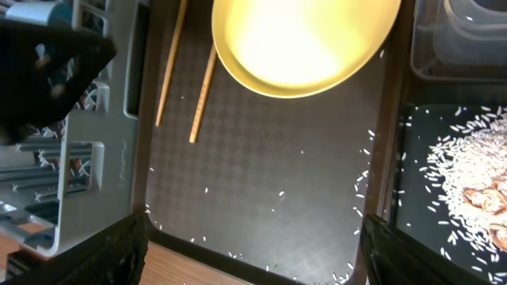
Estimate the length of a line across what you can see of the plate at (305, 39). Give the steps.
Physical size ≈ 16.1 cm
Edge pixels: (216, 49), (377, 49)
Apparent size = 377 - 216 = 161 px
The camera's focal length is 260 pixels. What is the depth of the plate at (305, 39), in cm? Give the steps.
Distance from the camera = focal length * physical size / apparent size = 260 * 16.1 / 161 = 26.0 cm
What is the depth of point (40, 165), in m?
0.44
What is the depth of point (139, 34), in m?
0.33
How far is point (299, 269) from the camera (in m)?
0.26
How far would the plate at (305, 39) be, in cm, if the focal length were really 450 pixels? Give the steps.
Distance from the camera = focal length * physical size / apparent size = 450 * 16.1 / 161 = 45.0 cm
